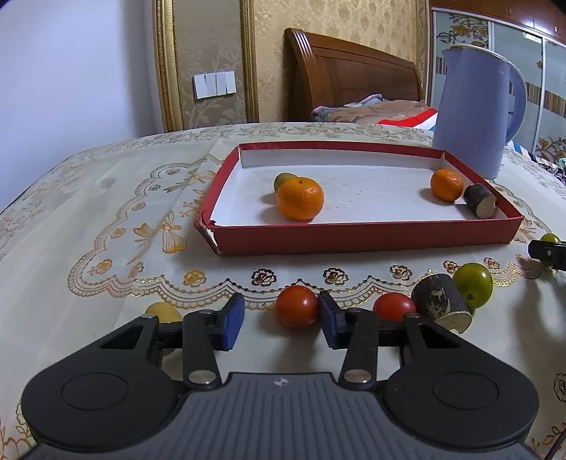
Let me know the depth of the red tomato at column 296, row 305. I need it in m. Approx. 0.14 m.
Estimate the distance from the camera to the surface at column 252, row 277. I need it in m. Approx. 0.20 m.
Camera distance of the wooden bed headboard at column 350, row 71, in m? Approx. 1.31 m.
Farther one, the surface at column 392, row 161 or the red tray at column 357, row 238? The surface at column 392, row 161.
Less than 0.09 m from the camera: is that where the surface at column 77, row 291 is? (Y/N) N.
Could you estimate how far the surface at column 286, row 214 is from the camera, in m? Approx. 0.25 m.
